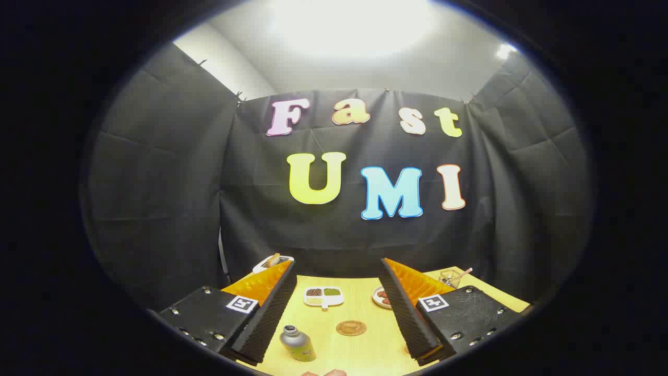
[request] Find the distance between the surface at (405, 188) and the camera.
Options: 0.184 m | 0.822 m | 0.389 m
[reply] 0.822 m
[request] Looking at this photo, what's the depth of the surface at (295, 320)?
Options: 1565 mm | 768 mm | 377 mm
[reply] 377 mm
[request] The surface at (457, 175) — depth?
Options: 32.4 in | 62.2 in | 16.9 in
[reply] 32.4 in
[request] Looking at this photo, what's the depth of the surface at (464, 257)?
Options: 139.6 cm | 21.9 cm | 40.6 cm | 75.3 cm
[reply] 75.3 cm
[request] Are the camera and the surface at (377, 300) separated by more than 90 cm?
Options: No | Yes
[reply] No
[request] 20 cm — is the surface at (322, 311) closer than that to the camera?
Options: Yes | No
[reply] No
